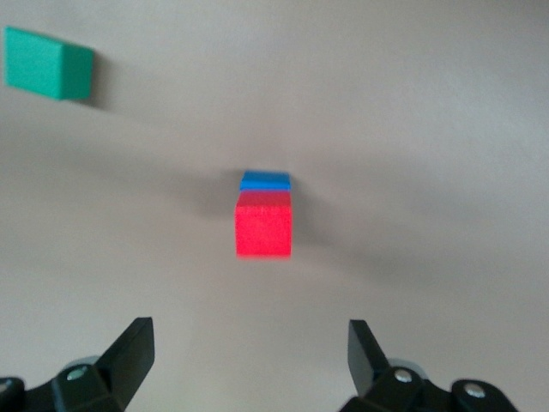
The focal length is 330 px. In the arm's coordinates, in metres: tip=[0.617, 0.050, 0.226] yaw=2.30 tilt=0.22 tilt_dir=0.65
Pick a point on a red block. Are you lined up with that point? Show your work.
Red block: at (263, 229)
Going straight down, the gripper lands at: (264, 227)
Offset right in the image ≈ -0.001 m
Offset up in the image ≈ -0.001 m
Image right, in the arm's axes = (cos(yaw), sin(yaw)) = (cos(2.30), sin(2.30)) = (-0.666, 0.746)
Image up, in the arm's axes = (-sin(yaw), cos(yaw)) = (-0.746, -0.666)
Move = offset right × image right + offset up × image up = -0.001 × (-0.666, 0.746) + (-0.001) × (-0.746, -0.666) = (0.001, 0.000) m
Goal = tip + move = (0.617, 0.050) + (0.001, 0.000) = (0.618, 0.050) m
Distance to move = √(0.001² + 0.000²) = 0.001 m
Lined up (within 0.02 m)? 0.001 < 0.02, so yes
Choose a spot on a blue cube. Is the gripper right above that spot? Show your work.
Blue cube: at (265, 180)
Going straight down, the gripper lands at: (264, 227)
Offset right in the image ≈ -0.001 m
Offset up in the image ≈ 0.025 m
Image right, in the arm's axes = (cos(yaw), sin(yaw)) = (cos(2.30), sin(2.30)) = (-0.666, 0.746)
Image up, in the arm's axes = (-sin(yaw), cos(yaw)) = (-0.746, -0.666)
Move = offset right × image right + offset up × image up = -0.001 × (-0.666, 0.746) + 0.025 × (-0.746, -0.666) = (-0.018, -0.017) m
Goal = tip + move = (0.617, 0.050) + (-0.018, -0.017) = (0.599, 0.033) m
Distance to move = √((-0.018)² + (-0.017)²) = 0.025 m
Lined up (within 0.02 m)? 0.025 ≥ 0.02, so no
